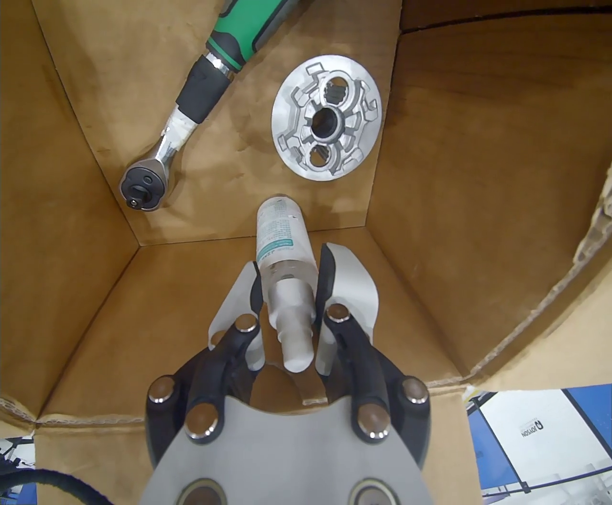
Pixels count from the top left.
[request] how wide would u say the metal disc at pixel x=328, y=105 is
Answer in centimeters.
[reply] 6 centimeters
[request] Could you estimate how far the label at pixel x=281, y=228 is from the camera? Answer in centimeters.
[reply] 15 centimeters
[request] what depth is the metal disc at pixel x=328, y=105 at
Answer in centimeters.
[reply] 11 centimeters
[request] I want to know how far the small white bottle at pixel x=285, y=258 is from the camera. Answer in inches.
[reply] 5 inches
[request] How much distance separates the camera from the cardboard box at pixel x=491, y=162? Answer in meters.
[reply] 0.09 meters
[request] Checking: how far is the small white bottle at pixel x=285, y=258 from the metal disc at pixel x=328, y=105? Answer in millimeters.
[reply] 81 millimeters
